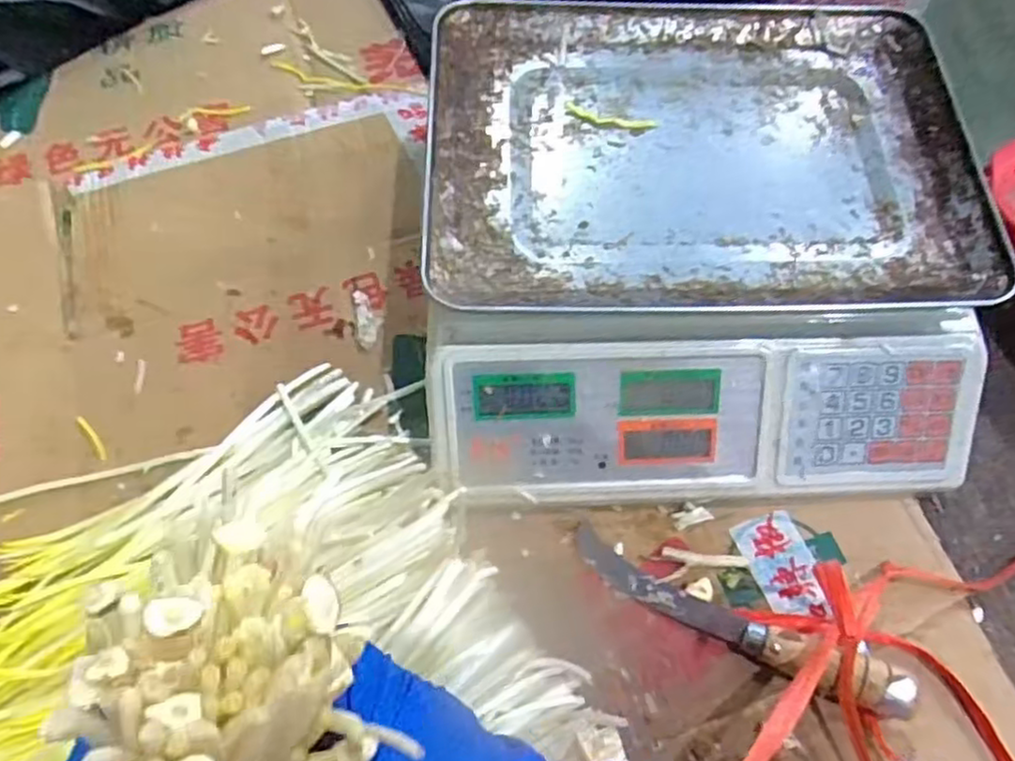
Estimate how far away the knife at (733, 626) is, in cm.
40.0
